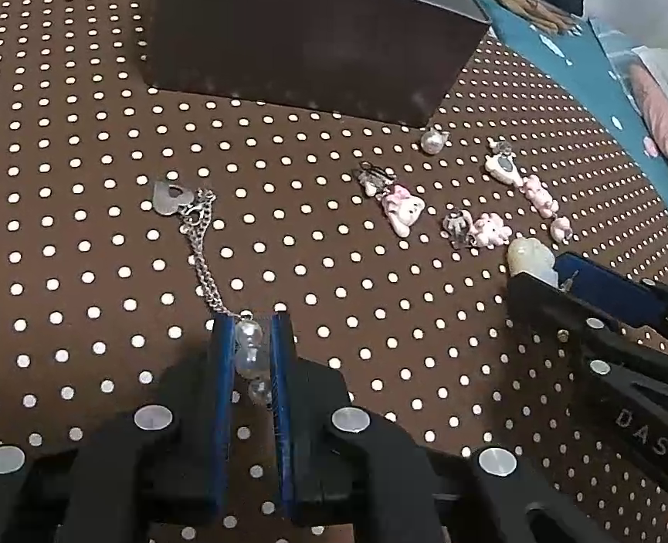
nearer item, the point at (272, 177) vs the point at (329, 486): The point at (329, 486)
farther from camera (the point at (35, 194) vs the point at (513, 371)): The point at (513, 371)
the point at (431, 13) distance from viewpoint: 173 mm
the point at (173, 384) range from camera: 84 mm
